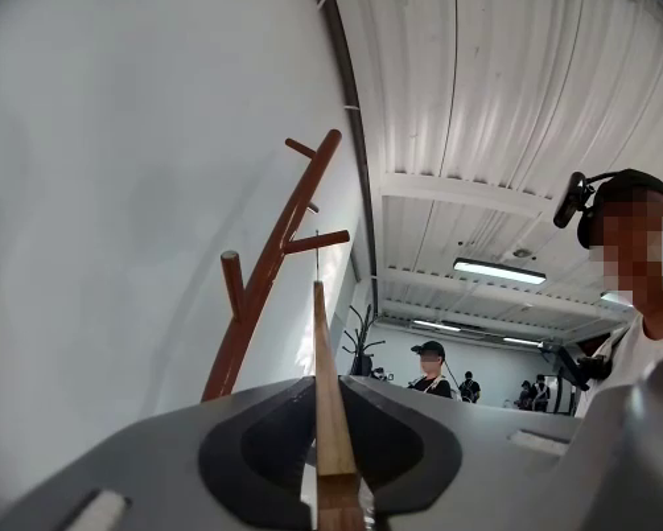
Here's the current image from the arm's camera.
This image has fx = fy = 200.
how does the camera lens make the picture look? wide-angle and distorted
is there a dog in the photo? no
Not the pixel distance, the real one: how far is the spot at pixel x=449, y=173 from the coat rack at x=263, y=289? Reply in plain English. The 3D distance between the spot at pixel x=449, y=173 and the coat rack at x=263, y=289 comes to 184.0 cm.
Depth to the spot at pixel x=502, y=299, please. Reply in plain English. Along the camera's viewing axis, the spot at pixel x=502, y=299 is 259.5 cm out.
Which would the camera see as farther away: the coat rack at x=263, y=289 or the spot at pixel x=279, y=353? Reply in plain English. For the coat rack at x=263, y=289 versus the spot at pixel x=279, y=353, the deeper object is the spot at pixel x=279, y=353.
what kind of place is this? it's a large indoor room with pale walls and a ribbed white ceiling.
